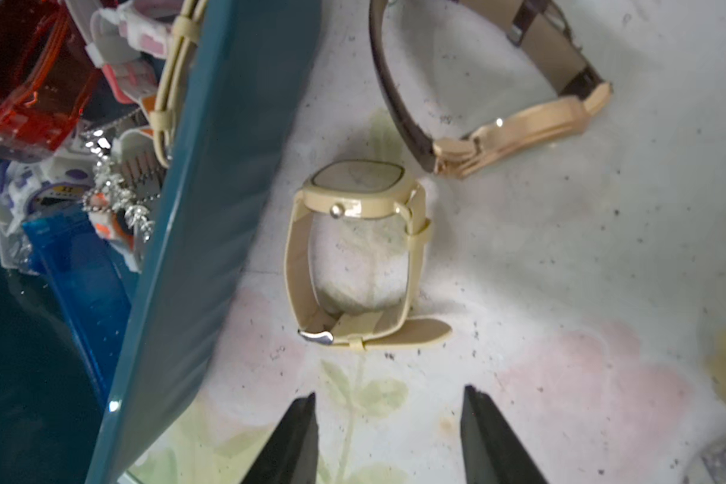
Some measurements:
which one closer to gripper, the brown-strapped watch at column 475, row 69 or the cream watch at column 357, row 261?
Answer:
the cream watch
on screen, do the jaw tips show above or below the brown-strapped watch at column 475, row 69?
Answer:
below
